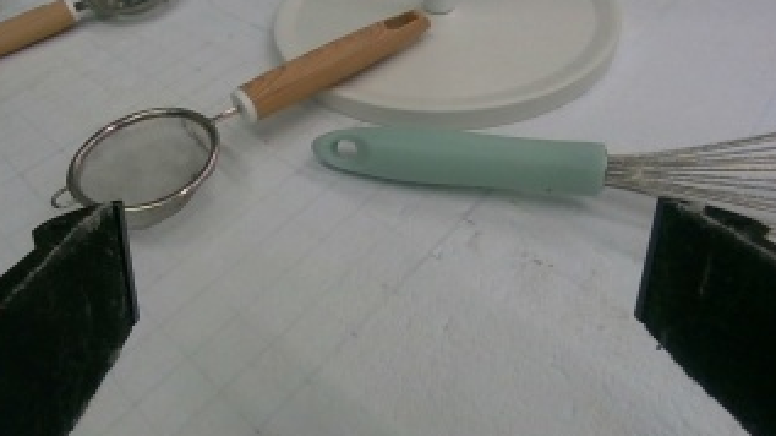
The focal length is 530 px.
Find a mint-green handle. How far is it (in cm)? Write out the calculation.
Pixel: (427, 155)
Endpoints: (314, 147), (604, 170)
Size in pixels = sqrt((604 - 314)^2 + (170 - 147)^2) = 291 px
Physical size: about 12.4 cm
Distance from the camera = focal length * physical size / size in pixels = 530 * 12.4 / 291 = 22.6 cm
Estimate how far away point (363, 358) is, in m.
0.190
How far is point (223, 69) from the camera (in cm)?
32.9
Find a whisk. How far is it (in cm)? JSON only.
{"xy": [772, 175], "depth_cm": 22.7}
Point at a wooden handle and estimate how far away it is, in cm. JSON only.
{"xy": [47, 20], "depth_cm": 37.0}
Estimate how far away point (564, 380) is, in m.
0.177
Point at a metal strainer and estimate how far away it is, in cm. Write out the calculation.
Pixel: (143, 165)
Endpoints: (65, 207), (426, 26)
Size in pixels = sqrt((426 - 65)^2 + (207 - 26)^2) = 404 px
Physical size: about 21.3 cm
Distance from the camera = focal length * physical size / size in pixels = 530 * 21.3 / 404 = 27.9 cm
